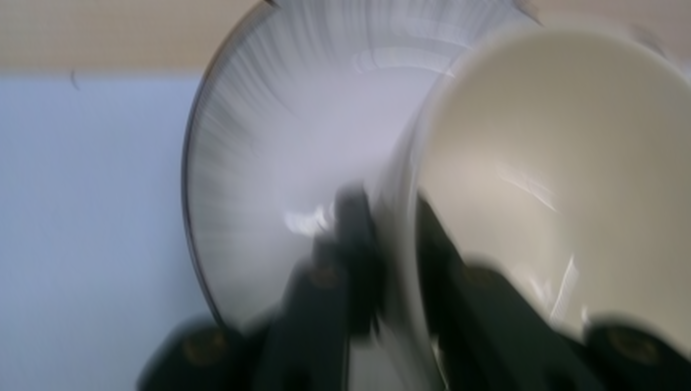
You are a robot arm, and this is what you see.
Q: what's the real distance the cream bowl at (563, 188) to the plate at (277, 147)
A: 10.4cm
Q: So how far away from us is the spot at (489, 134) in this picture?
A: 12.0cm
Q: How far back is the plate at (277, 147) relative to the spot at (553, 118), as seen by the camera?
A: 2.0cm
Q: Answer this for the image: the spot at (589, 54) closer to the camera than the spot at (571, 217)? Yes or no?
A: yes
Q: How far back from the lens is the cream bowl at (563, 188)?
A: 12.5cm
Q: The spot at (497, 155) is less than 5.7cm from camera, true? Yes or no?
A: no
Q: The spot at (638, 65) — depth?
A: 8.8cm
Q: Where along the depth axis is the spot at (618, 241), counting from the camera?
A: 11.7cm
